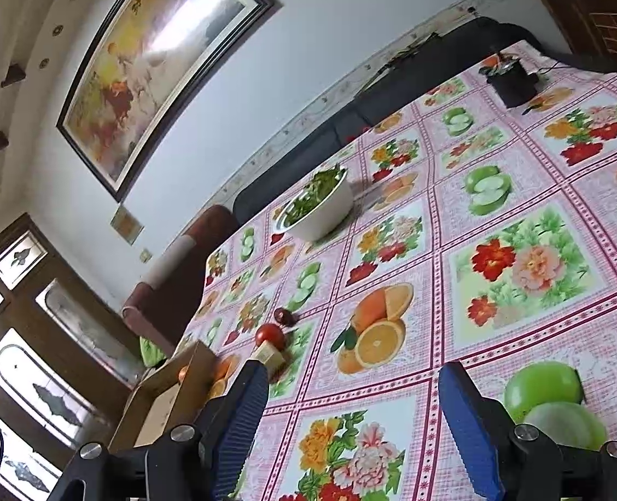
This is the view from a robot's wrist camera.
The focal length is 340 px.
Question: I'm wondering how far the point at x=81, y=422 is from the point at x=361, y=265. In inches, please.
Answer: That's roughly 133.3 inches.

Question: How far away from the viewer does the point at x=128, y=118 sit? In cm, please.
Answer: Maybe 205.2 centimeters.

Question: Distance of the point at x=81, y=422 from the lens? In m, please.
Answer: Somewhere near 2.348 meters.

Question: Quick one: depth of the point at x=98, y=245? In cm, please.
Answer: The depth is 285.6 centimeters.

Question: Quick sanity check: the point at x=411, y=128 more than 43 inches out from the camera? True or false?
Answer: false

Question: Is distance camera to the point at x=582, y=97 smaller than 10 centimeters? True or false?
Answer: false

